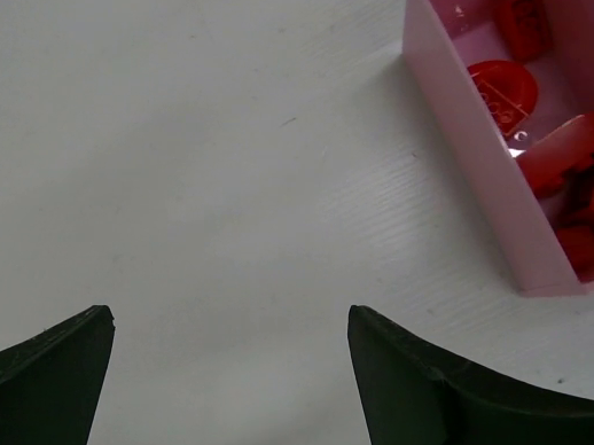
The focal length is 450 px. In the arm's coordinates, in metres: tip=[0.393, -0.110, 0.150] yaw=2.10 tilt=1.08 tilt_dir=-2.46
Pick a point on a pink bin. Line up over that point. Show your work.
Pink bin: at (453, 7)
Spot straight below the gripper: (295, 327)
Gap right in the picture ≈ 0.099 m
Gap up in the picture ≈ 0.171 m
Picture right, in the arm's axes = (cos(yaw), sin(yaw)) = (cos(2.10), sin(2.10)) = (-0.505, 0.863)
Picture up, in the arm's axes = (-sin(yaw), cos(yaw)) = (-0.863, -0.505)
Move = gap right × picture right + gap up × picture up = 0.099 × (-0.505, 0.863) + 0.171 × (-0.863, -0.505) = (-0.198, -0.001) m
Goal = tip + move = (0.393, -0.110) + (-0.198, -0.001) = (0.195, -0.111) m
Length of the move = √((-0.198)² + (-0.001)²) = 0.198 m
Lined up to begin with (within 0.02 m)? 0.198 ≥ 0.02, so no
